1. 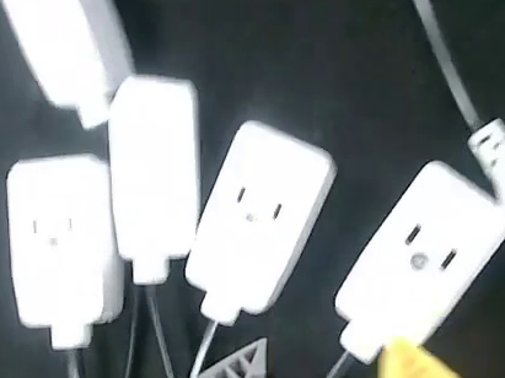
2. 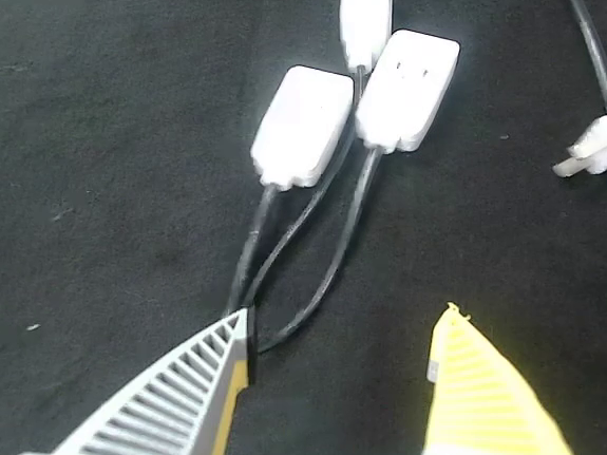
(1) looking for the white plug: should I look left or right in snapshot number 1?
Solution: Left
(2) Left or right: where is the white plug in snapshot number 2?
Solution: Right
